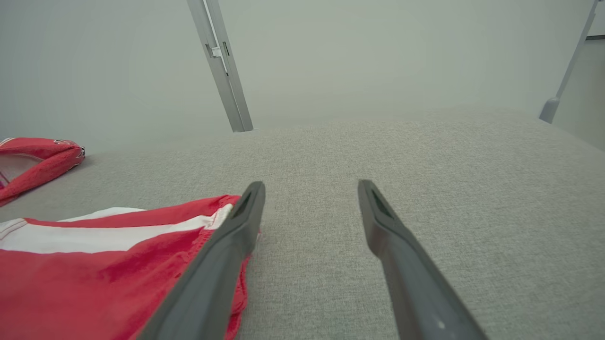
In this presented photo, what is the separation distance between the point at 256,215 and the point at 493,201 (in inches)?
9.52

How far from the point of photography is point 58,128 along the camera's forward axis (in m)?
0.785

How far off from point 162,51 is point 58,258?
622 mm

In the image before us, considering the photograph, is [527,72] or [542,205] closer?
[542,205]

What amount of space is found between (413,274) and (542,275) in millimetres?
181

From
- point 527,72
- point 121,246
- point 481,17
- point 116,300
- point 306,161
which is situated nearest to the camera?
point 116,300

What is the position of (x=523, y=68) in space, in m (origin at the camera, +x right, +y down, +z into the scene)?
(0.631, -0.287, 0.637)

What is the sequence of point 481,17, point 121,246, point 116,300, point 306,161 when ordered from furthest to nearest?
point 481,17 > point 306,161 > point 121,246 > point 116,300

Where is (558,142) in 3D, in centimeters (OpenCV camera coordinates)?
(33.7, -3.4, 29.2)

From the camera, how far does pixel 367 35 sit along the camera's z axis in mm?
611

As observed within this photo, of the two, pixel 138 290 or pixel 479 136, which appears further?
pixel 479 136

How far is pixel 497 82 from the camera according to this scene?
0.663m

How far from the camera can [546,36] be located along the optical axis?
1.932 ft

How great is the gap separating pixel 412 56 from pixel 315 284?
67.2cm

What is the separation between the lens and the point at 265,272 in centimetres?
19.5

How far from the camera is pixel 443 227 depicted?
20.6 centimetres

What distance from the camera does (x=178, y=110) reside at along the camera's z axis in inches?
29.37

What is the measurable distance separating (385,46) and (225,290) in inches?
27.95

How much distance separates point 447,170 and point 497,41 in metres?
0.600

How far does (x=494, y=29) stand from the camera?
58.8cm

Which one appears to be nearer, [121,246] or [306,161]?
[121,246]

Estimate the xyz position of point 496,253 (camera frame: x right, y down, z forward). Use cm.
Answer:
(15.5, 6.8, 18.1)

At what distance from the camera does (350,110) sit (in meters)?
0.730
